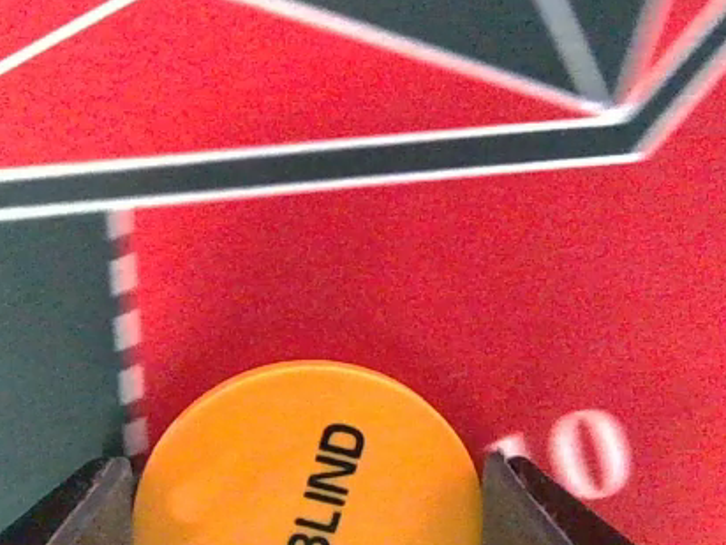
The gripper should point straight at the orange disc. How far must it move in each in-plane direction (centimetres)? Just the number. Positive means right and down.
(+0.0, -0.4)
